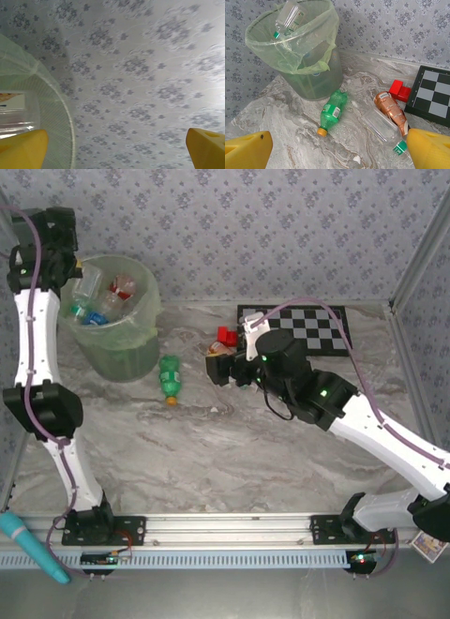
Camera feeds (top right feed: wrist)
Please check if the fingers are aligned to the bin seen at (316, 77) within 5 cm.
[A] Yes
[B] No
[B] No

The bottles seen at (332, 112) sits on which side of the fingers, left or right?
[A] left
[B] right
[A] left

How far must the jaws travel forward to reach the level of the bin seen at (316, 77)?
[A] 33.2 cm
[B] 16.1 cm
[A] 33.2 cm

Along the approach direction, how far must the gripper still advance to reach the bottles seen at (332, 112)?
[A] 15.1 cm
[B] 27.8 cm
[B] 27.8 cm

